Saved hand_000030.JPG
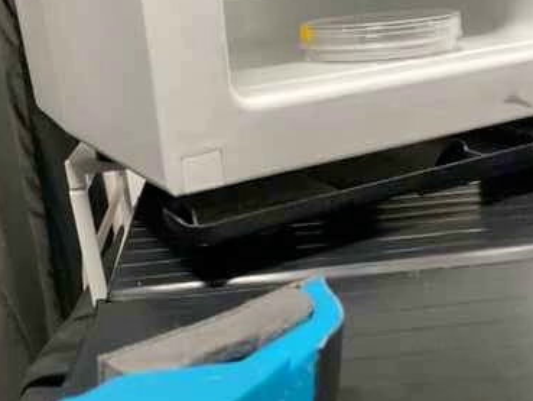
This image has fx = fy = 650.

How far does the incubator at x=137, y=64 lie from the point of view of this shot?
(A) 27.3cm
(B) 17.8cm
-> A
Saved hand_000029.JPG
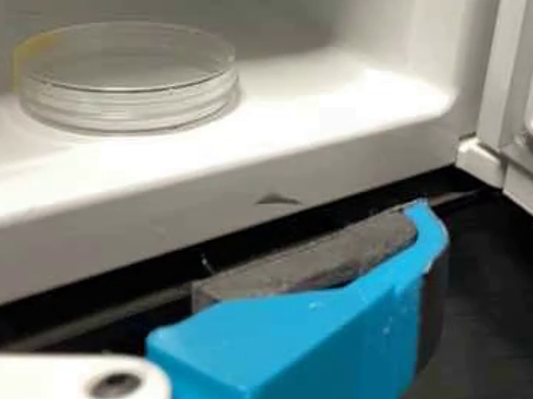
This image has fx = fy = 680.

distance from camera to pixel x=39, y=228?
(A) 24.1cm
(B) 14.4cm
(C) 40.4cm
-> A
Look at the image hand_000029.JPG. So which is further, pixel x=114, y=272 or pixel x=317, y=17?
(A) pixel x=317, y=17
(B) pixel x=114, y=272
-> A
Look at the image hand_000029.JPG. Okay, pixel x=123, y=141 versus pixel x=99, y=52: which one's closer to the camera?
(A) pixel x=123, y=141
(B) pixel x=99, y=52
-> A
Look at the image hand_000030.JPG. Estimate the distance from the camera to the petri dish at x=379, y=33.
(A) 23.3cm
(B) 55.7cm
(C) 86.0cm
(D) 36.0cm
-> D
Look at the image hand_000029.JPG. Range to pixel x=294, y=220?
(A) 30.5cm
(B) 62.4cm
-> A
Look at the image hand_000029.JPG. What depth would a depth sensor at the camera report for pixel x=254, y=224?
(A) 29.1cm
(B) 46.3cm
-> A
